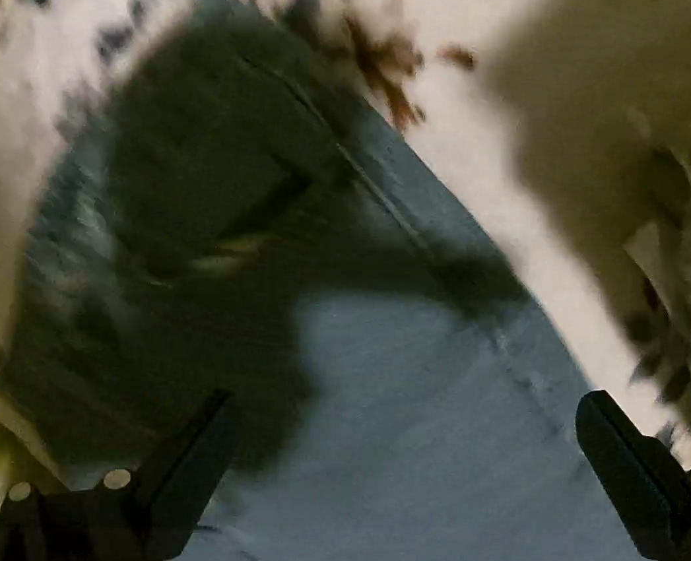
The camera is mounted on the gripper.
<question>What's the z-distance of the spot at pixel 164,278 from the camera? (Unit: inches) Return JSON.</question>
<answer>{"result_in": 5.6}</answer>
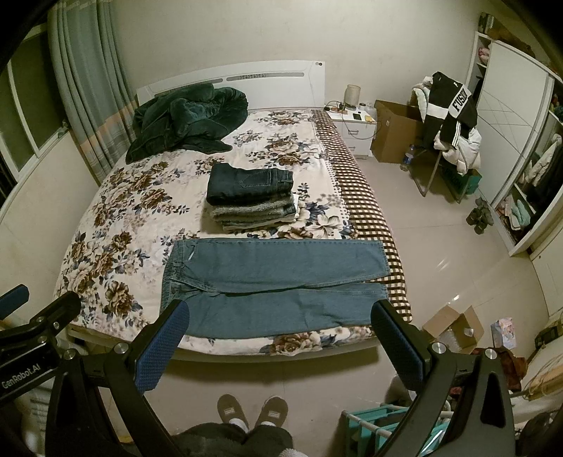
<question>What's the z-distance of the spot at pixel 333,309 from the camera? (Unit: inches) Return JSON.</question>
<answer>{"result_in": 27.3}</answer>
